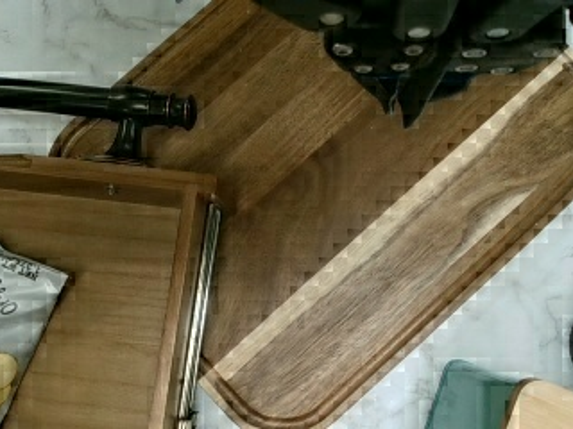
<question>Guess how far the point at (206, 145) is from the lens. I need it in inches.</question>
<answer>approx. 17.6 inches</answer>
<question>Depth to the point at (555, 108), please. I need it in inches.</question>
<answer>approx. 17.3 inches</answer>
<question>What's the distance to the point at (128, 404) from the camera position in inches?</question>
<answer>approx. 15.9 inches</answer>
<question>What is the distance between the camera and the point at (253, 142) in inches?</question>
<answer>approx. 17.5 inches</answer>
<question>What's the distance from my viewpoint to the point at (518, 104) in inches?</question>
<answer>approx. 17.4 inches</answer>
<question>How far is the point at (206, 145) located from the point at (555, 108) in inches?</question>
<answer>approx. 11.1 inches</answer>
